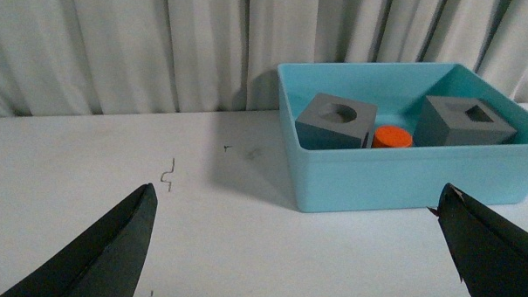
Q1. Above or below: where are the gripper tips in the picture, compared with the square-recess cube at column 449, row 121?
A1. below

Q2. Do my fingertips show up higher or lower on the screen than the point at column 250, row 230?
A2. higher

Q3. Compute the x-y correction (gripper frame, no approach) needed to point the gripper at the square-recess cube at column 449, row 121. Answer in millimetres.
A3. right 246 millimetres, then down 170 millimetres

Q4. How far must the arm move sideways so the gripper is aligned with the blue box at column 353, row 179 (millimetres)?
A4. right 99 millimetres

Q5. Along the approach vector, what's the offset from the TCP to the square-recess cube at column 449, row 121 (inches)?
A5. 12.4 inches

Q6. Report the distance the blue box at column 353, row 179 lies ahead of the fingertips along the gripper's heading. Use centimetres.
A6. 23.0 centimetres

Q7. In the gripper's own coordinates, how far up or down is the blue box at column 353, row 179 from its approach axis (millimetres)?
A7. down 194 millimetres

